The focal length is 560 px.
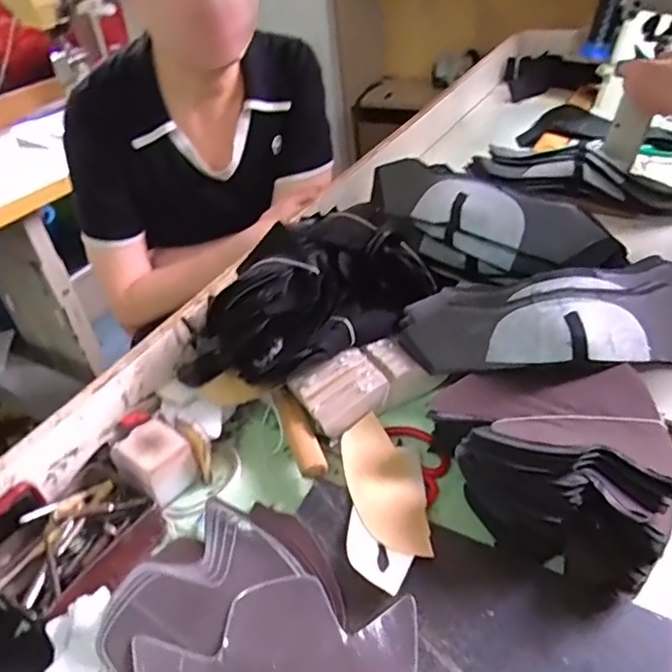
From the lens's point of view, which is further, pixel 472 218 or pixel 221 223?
pixel 221 223

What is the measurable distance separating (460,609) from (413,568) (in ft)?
0.147

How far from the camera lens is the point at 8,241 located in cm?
145.0

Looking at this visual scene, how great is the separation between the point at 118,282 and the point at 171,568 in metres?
0.539

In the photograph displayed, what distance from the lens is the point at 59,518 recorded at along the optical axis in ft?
1.609

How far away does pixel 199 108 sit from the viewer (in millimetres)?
813

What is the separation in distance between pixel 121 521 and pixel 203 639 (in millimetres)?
151

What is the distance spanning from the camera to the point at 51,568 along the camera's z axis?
0.463 metres

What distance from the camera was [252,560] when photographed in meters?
0.446

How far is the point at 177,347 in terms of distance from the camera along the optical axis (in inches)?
25.12

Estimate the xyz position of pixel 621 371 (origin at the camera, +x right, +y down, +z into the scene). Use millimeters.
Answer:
(264, 33, 513)

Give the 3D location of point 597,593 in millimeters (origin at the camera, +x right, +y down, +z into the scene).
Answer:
(198, 195, 422)

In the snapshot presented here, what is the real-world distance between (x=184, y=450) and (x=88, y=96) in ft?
1.765

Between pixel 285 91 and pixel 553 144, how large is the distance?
0.551 metres

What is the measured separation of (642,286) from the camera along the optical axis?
55.8cm

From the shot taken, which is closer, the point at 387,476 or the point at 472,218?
the point at 387,476

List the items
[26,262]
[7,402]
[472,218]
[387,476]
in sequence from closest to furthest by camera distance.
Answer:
[387,476] → [472,218] → [26,262] → [7,402]

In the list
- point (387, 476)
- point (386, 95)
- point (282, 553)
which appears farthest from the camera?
point (386, 95)

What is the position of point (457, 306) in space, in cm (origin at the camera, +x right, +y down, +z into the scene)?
(12.7, -3.1, 58.2)

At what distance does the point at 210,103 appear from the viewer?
0.815 m

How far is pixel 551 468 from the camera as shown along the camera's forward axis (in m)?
0.417

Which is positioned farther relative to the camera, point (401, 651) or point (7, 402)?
point (7, 402)

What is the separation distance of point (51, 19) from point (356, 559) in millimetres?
1504
